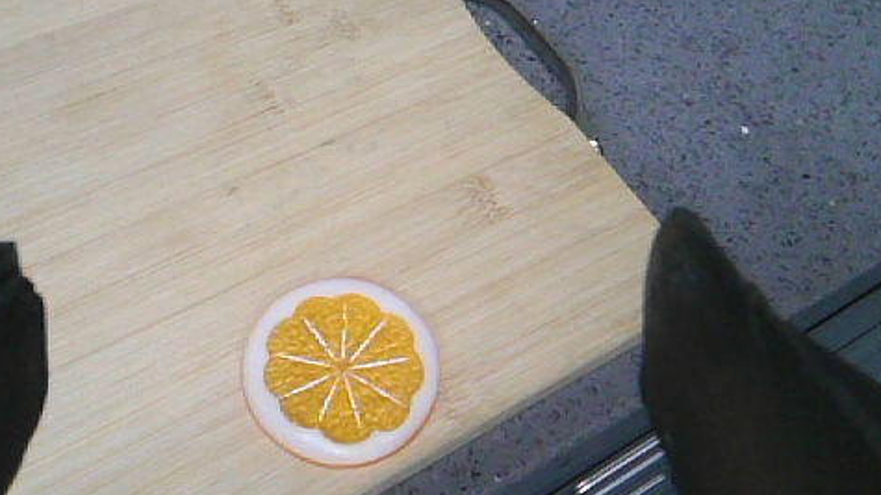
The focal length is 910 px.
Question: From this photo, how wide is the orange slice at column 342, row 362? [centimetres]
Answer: 5.8

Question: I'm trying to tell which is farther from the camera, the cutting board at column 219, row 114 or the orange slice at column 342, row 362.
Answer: cutting board

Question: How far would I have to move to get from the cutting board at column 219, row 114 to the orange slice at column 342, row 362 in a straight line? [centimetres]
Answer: 10.6

